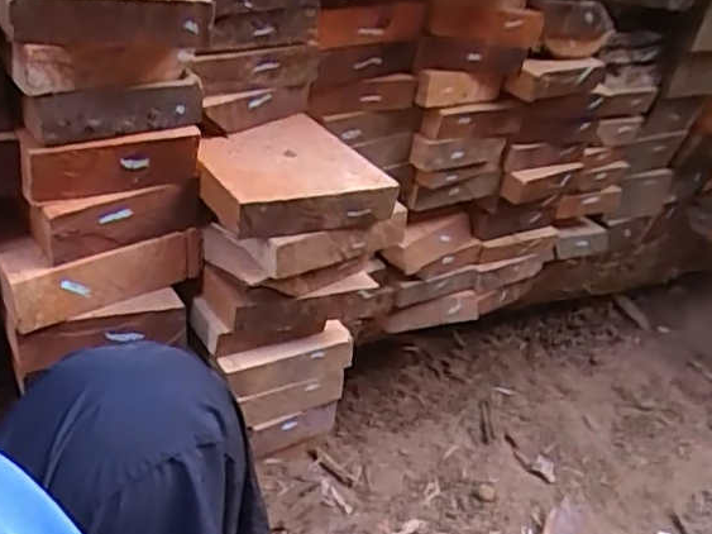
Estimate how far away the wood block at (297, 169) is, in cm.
55.6
